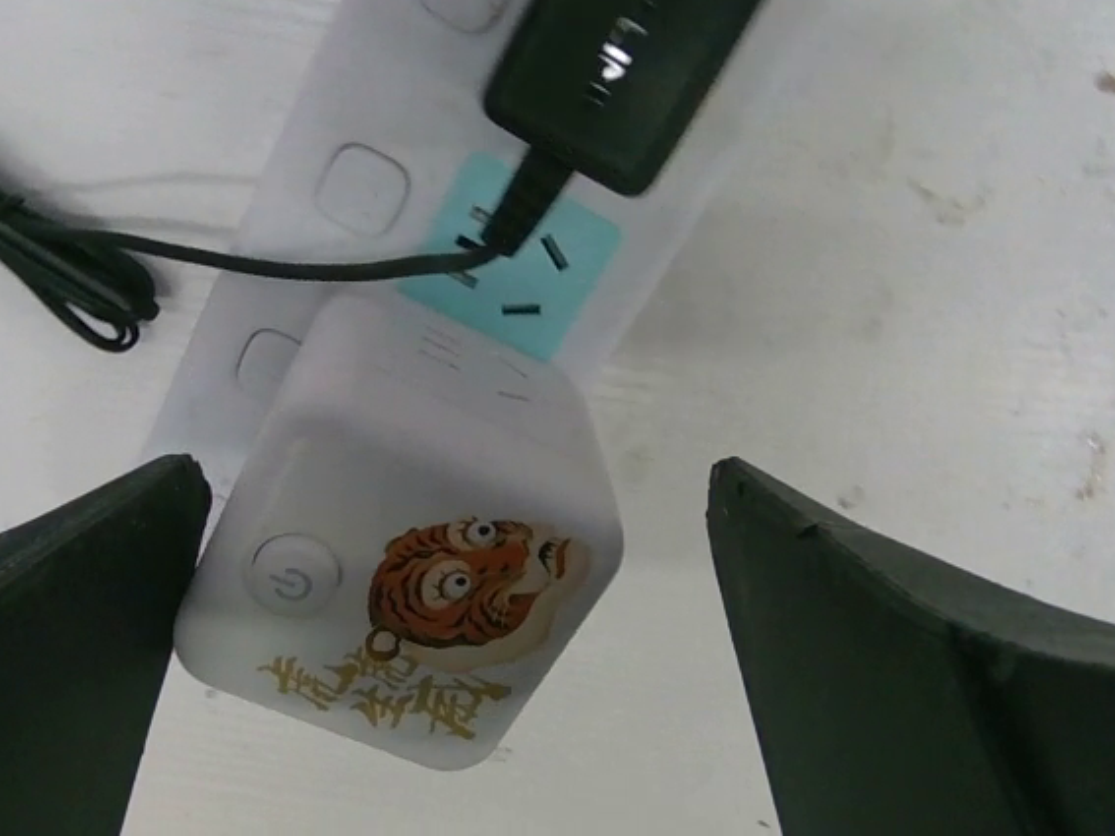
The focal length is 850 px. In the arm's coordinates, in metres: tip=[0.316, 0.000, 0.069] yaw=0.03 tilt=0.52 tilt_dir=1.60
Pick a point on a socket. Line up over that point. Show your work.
Socket: at (411, 543)
Spot straight below the gripper: (453, 471)
Gap right in the picture ≈ -0.005 m
Gap up in the picture ≈ 0.003 m
Picture right, in the arm's axes = (cos(yaw), sin(yaw)) = (cos(0.03), sin(0.03)) = (1.000, 0.030)
Picture up, in the arm's axes = (-sin(yaw), cos(yaw)) = (-0.030, 1.000)
Move = gap right × picture right + gap up × picture up = -0.005 × (1.000, 0.030) + 0.003 × (-0.030, 1.000) = (-0.005, 0.003) m
New position = tip + move = (0.316, 0.000) + (-0.005, 0.003) = (0.311, 0.003) m
Distance to move = √((-0.005)² + 0.003²) = 0.006 m
Lined up already (within 0.02 m)? 0.006 < 0.02, so yes
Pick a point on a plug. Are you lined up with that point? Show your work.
Plug: at (628, 32)
Spot straight below the gripper: (453, 471)
Gap right in the picture ≈ 0.033 m
Gap up in the picture ≈ 0.073 m
Picture right, in the arm's axes = (cos(yaw), sin(yaw)) = (cos(0.03), sin(0.03)) = (1.000, 0.030)
Picture up, in the arm's axes = (-sin(yaw), cos(yaw)) = (-0.030, 1.000)
Move = gap right × picture right + gap up × picture up = 0.033 × (1.000, 0.030) + 0.073 × (-0.030, 1.000) = (0.031, 0.074) m
New position = tip + move = (0.316, 0.000) + (0.031, 0.074) = (0.347, 0.074) m
Distance to move = √(0.031² + 0.074²) = 0.080 m
Lined up (within 0.02 m)? 0.080 ≥ 0.02, so no
